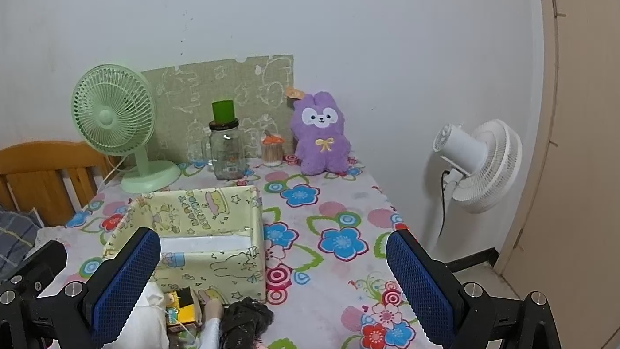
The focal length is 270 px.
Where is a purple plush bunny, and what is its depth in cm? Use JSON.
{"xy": [321, 133], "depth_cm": 65.1}
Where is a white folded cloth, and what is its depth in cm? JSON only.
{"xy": [142, 328], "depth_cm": 21.2}
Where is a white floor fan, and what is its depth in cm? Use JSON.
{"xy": [479, 166], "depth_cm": 60.9}
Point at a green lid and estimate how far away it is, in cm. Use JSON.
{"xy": [223, 111], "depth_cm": 61.9}
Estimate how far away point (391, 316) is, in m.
0.268
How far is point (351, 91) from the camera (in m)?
0.740
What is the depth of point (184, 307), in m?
0.258
